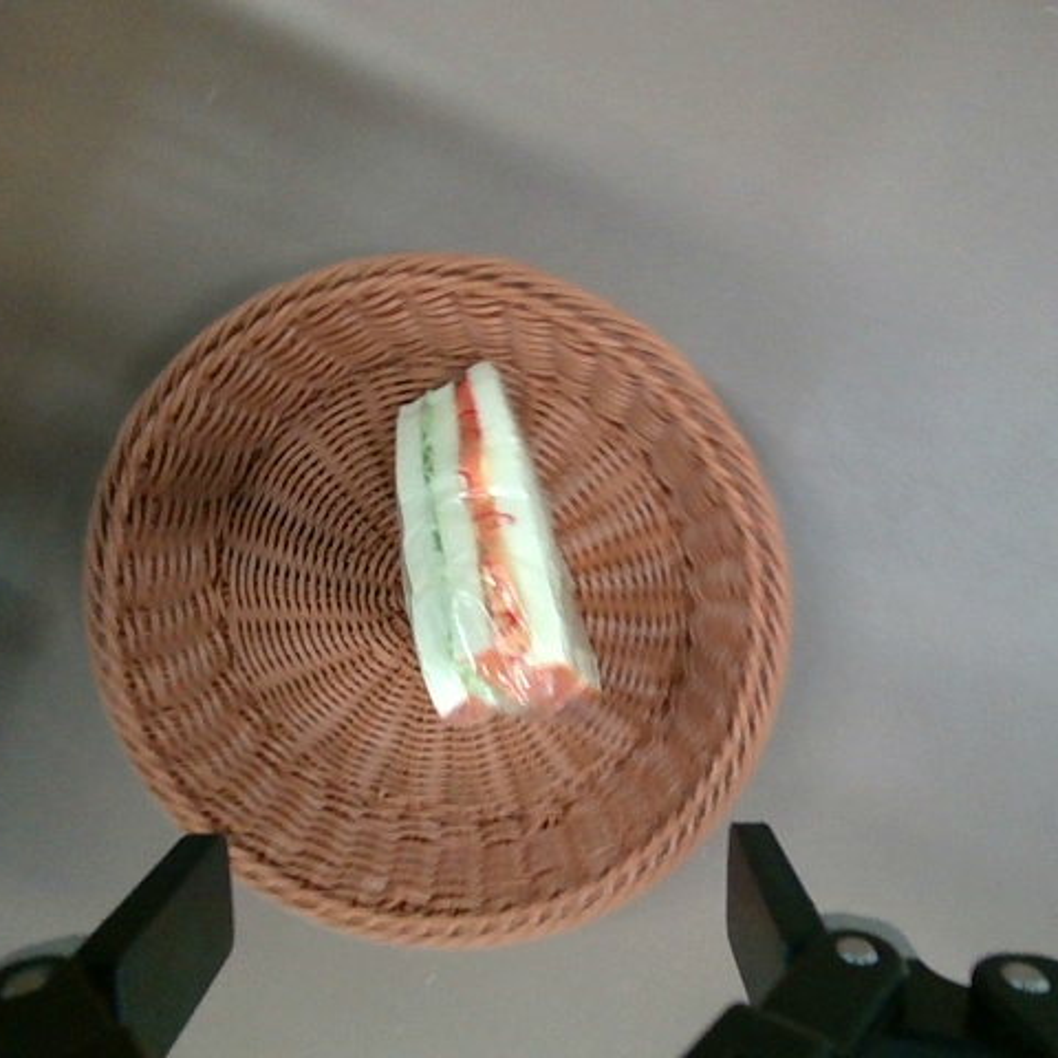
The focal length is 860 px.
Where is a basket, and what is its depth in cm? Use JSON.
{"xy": [258, 677], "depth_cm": 39.9}
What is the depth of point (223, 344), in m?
0.331
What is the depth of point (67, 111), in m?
0.373
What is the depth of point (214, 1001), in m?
0.439
